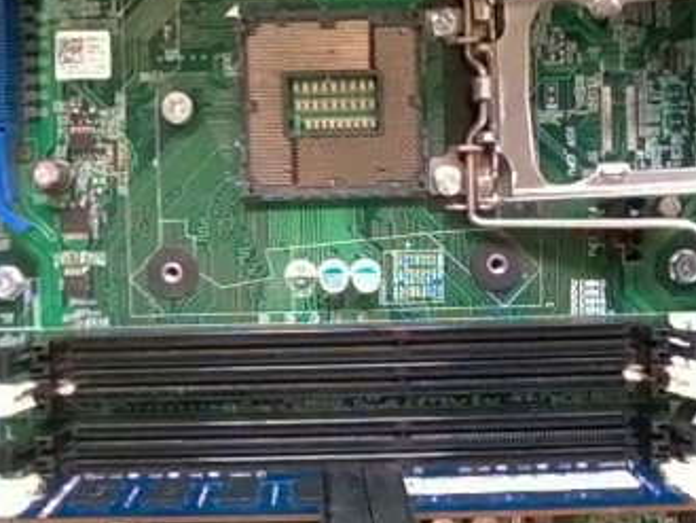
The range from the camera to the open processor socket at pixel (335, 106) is 0.19 meters.
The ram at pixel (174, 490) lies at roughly 0.18 meters from the camera.
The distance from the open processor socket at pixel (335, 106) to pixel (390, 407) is 0.07 meters.
